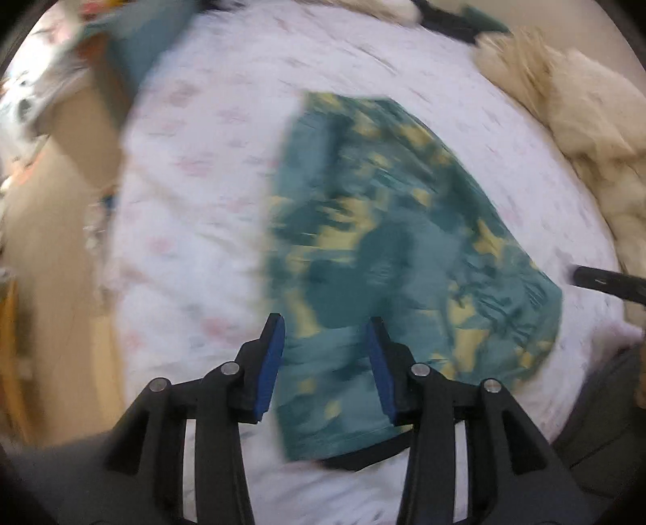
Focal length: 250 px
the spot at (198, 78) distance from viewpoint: 304 millimeters.
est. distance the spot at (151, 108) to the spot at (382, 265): 405 millimeters.
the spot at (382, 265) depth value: 203 millimeters.
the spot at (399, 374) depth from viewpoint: 79 millimeters.
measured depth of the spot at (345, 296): 192 millimeters.
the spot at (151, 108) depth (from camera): 266 millimeters.
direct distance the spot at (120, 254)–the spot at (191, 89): 292 millimeters.
